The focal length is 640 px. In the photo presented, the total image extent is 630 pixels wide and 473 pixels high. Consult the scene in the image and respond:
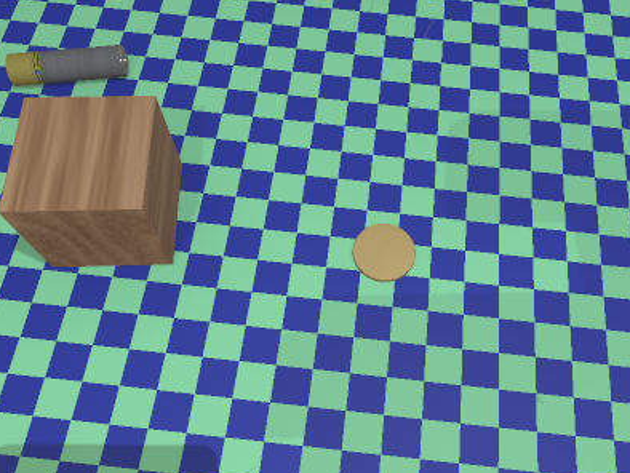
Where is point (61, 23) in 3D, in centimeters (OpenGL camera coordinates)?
(-12.3, 10.4, -32.1)

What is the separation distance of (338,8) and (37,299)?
0.639 ft

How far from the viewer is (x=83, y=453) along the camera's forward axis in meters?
0.232

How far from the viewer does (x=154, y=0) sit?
1.073 ft

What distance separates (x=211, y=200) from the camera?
0.276 meters

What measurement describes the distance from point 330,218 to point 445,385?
83 mm

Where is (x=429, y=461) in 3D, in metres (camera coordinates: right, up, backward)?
(0.041, -0.080, -0.227)

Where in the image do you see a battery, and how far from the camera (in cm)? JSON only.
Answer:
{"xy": [66, 64], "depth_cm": 29.3}

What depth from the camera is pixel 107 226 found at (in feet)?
0.760

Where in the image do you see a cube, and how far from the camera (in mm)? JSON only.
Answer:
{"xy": [93, 181], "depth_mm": 225}

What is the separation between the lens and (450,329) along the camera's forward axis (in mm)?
248

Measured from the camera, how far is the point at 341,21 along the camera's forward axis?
0.319m

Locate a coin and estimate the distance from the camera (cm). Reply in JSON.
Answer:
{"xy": [384, 253], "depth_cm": 26.1}

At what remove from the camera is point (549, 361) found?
24.1cm

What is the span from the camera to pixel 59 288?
0.260 m
